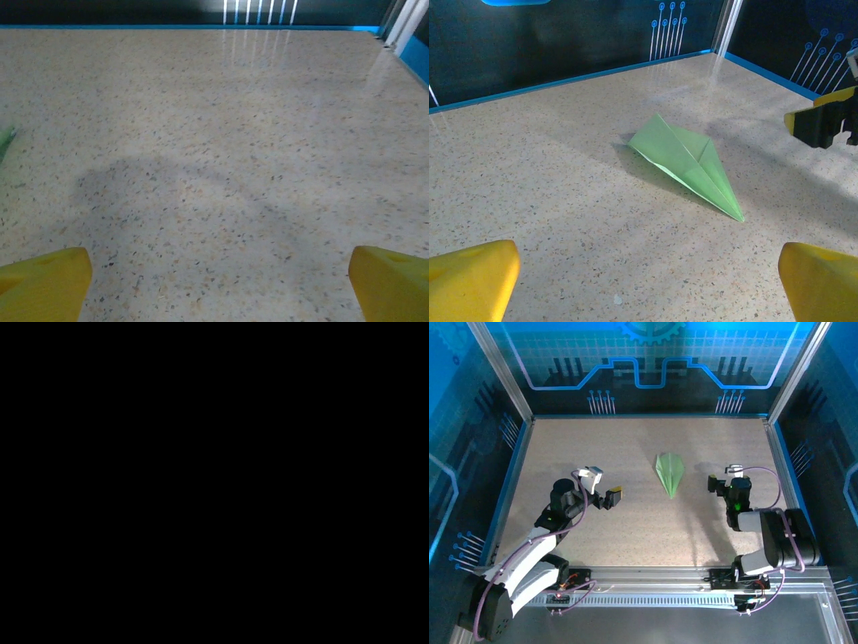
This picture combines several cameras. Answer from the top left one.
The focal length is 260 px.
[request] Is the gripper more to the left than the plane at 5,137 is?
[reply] no
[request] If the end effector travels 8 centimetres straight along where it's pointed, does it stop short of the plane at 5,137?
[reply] yes
